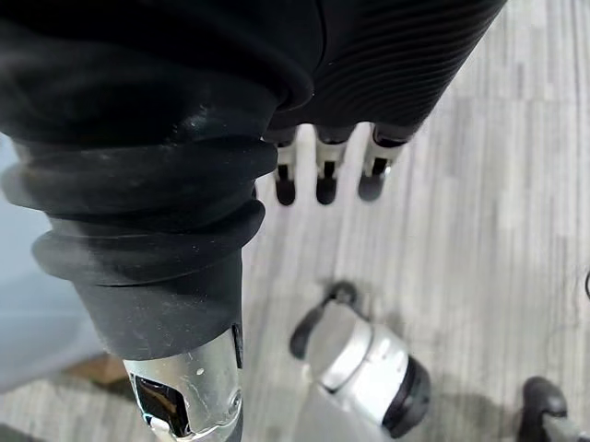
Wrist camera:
Prompt: I'd like the distance from the camera to the ribbed cover located at (156, 211).
Response: Maybe 2.2 inches.

Prompt: Estimate how far the surface at (437, 86) lies from the surface at (454, 51) in the physical scene.
Response: Somewhere around 0.6 inches.

Prompt: So how far away from us is the surface at (298, 226) in this picture?
Response: I'd say 24.3 inches.

Prompt: Checking: how far is the surface at (529, 356) from my camera right now?
Response: I'd estimate 21.6 inches.

